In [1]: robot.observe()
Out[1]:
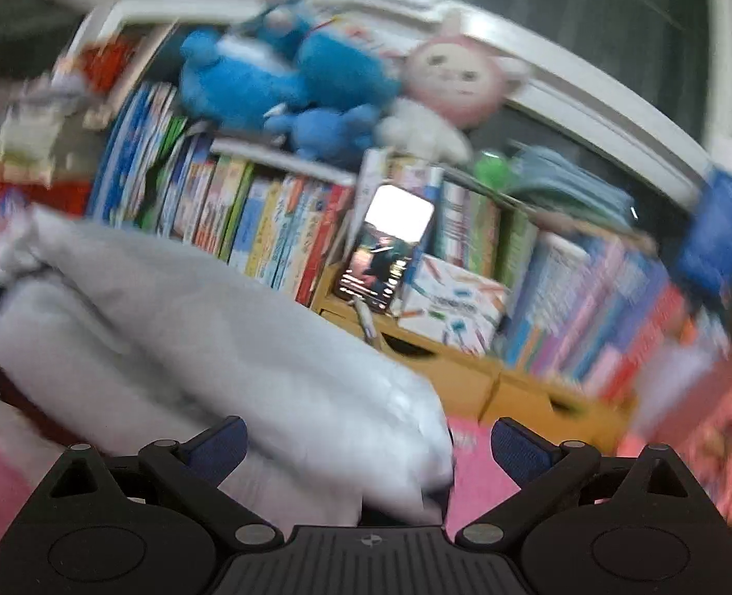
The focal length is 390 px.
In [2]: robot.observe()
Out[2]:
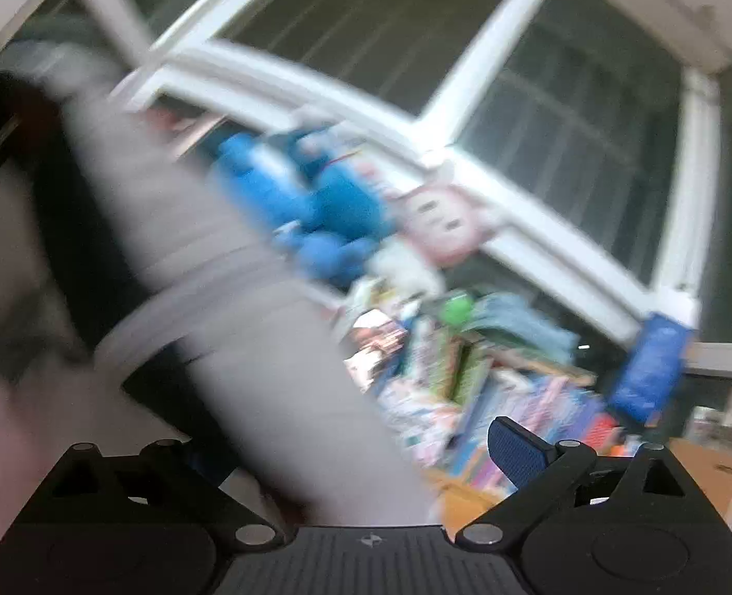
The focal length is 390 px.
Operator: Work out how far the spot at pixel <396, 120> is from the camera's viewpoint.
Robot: 72.6 centimeters
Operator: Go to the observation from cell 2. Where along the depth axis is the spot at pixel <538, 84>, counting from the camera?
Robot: 91.0 centimeters
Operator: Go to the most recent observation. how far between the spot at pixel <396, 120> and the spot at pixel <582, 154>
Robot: 56.0 centimeters
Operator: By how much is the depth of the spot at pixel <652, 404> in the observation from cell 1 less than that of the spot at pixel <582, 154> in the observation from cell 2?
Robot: 47.1 centimeters
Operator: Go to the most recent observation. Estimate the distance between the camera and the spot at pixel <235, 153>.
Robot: 52.2 centimeters
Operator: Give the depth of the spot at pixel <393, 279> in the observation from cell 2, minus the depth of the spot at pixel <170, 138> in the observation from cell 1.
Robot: 18.4 centimeters
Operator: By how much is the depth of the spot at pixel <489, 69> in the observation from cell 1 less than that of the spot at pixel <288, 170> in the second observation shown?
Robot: 10.4 centimeters
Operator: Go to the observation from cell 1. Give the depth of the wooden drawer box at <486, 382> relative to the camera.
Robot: 45.8 centimeters
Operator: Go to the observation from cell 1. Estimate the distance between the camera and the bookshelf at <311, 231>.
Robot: 47.8 centimeters
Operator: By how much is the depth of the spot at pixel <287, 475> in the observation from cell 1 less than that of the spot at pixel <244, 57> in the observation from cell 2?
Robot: 56.2 centimeters
